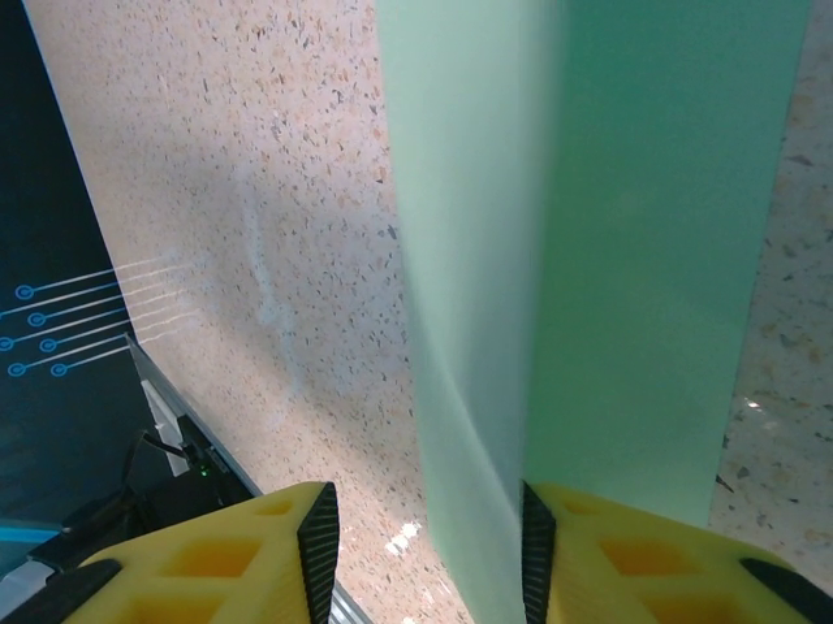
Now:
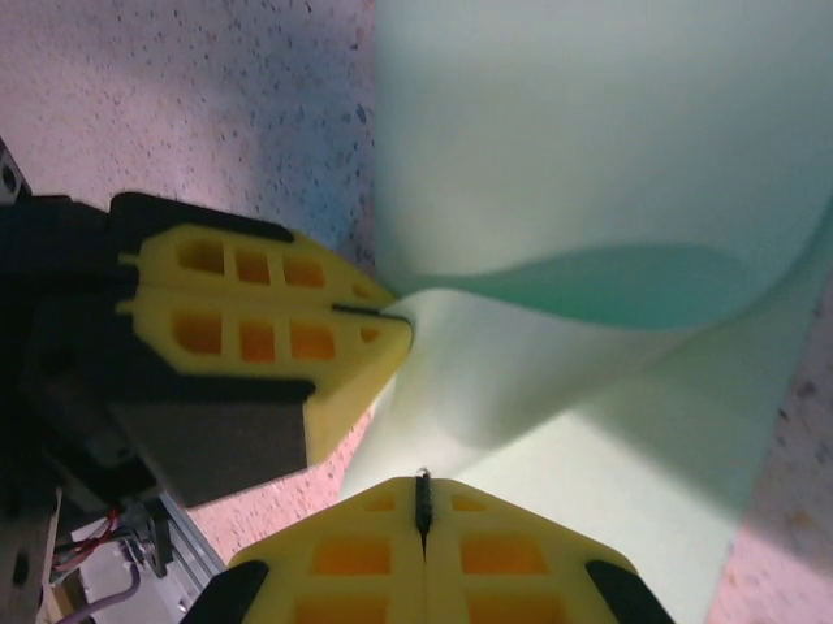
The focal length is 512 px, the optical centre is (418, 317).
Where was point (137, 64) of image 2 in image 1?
[207, 166]
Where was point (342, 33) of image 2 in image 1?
[369, 169]
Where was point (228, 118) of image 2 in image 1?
[287, 220]
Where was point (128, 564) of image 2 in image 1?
hidden
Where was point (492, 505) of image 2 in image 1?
on the gripper
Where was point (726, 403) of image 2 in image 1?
[689, 477]
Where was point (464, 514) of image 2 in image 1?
on the gripper
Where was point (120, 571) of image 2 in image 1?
hidden
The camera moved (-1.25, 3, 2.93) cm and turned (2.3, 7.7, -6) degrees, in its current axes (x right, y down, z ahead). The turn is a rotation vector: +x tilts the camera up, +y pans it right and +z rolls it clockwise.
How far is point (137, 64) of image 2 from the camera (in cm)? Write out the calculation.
Match in image 1: (207, 166)
Lens distortion: small
Corrected for the turn = (207, 166) rotated by (-2.3, -7.7, 6) degrees = (142, 153)
Shift in y = 153 - 64 = 89 px
Pixels from centre = 153 - 317 = -164 px
Depth = (focal length · move down - pixels from centre · move ahead) / shift = (512 · 3 - (-164) · 2.93) / 89 = (1536 - (-480.52)) / 89 = 2016.52 / 89 = 22.7 cm
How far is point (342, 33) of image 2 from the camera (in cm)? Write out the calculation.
Match in image 1: (369, 169)
Lens distortion: small
Corrected for the turn = (369, 169) rotated by (-2.3, -7.7, 6) degrees = (314, 180)
Shift in y = 180 - 33 = 147 px
Pixels from centre = 180 - 317 = -137 px
Depth = (focal length · move down - pixels from centre · move ahead) / shift = (512 · 3 - (-137) · 2.93) / 147 = (1536 - (-401.41)) / 147 = 1937.41 / 147 = 13.2 cm
